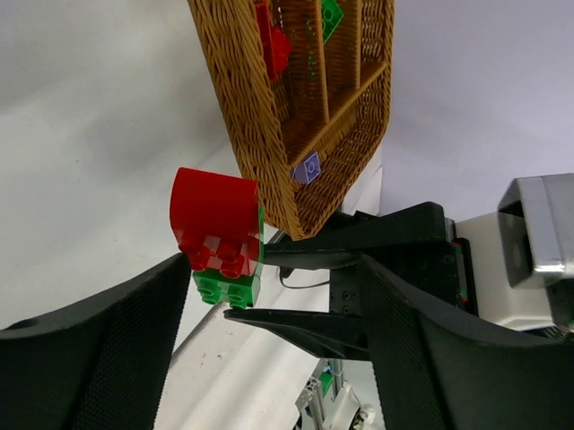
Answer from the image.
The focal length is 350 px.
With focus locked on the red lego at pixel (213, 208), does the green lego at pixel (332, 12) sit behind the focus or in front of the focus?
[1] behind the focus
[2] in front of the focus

[1]

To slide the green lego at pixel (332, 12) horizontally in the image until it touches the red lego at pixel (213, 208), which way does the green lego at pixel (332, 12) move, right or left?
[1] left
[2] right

[1]

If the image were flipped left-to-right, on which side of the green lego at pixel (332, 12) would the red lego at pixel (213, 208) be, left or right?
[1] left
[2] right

[2]

